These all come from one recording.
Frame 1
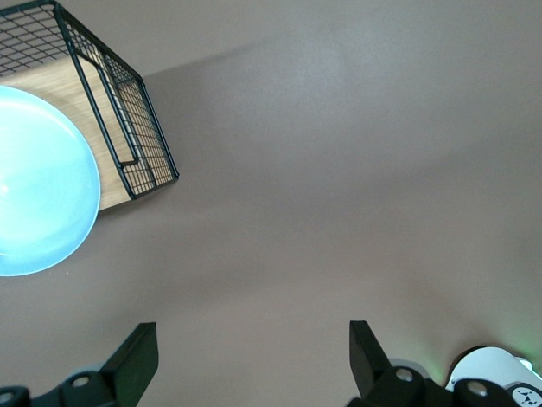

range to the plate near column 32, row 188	33.7 centimetres.
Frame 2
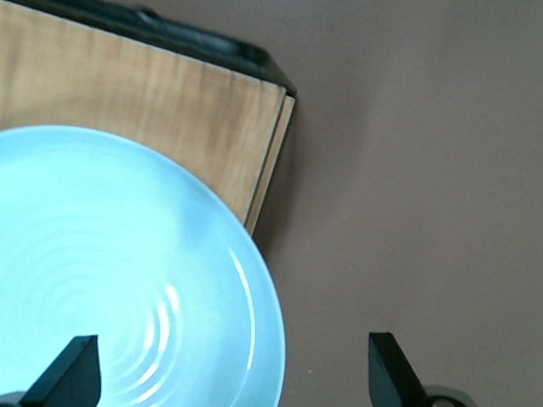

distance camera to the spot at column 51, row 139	18.0 centimetres.
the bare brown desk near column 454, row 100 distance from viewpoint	33.1 centimetres.
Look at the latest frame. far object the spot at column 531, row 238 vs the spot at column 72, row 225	The spot at column 531, row 238.
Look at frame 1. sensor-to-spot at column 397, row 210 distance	55.8 centimetres.
